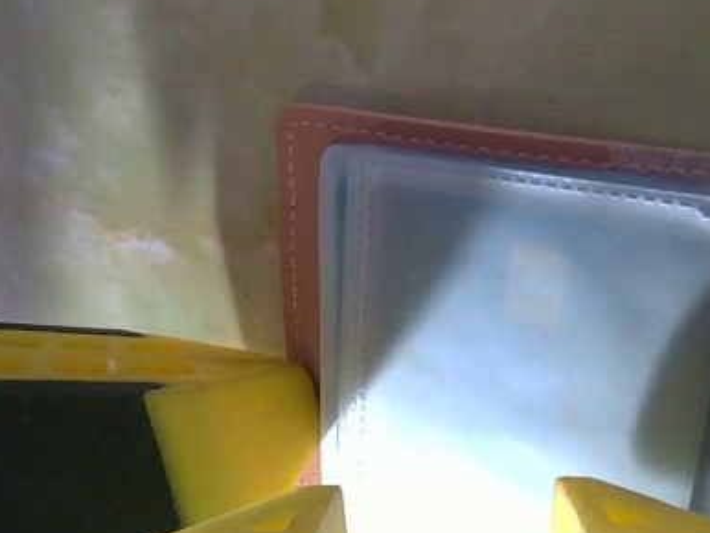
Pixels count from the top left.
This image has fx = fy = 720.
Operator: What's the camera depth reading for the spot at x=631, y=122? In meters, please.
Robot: 0.096
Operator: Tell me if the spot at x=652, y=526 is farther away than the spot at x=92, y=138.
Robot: no
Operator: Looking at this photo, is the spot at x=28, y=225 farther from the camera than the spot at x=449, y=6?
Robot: yes
